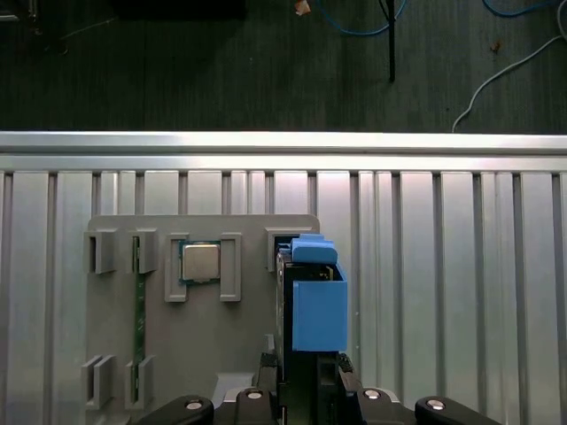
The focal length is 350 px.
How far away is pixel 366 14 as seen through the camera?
119.7 cm

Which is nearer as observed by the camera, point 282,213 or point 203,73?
point 282,213

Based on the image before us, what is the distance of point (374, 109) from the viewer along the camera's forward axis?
1.179 m

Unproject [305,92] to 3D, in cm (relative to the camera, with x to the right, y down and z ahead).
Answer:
(7.2, -41.5, 117.0)

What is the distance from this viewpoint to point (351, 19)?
1193 mm

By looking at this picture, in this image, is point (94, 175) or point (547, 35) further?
point (547, 35)

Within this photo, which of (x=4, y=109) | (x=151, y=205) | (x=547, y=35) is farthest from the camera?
(x=547, y=35)

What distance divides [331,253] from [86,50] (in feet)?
4.389

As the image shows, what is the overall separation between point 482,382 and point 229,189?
30.0 centimetres

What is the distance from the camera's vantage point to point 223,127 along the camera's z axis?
1.151 metres

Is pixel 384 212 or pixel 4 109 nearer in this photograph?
pixel 384 212

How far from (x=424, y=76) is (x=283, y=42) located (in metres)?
0.499

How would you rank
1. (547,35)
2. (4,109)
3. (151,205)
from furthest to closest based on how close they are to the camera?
1. (547,35)
2. (4,109)
3. (151,205)

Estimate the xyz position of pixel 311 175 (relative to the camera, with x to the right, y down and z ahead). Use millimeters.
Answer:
(26, -39, 333)

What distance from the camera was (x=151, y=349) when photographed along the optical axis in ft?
1.003

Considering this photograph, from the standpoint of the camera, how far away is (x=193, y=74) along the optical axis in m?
1.156

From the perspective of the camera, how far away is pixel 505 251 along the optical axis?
0.332 metres

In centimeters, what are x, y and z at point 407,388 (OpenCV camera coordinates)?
(11.5, 15.9, 32.1)

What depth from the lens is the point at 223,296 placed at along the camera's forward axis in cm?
30.3

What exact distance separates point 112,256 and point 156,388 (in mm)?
121

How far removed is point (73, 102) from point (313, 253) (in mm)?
1282

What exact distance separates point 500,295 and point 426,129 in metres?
0.972

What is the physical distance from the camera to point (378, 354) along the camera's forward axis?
1.055 ft
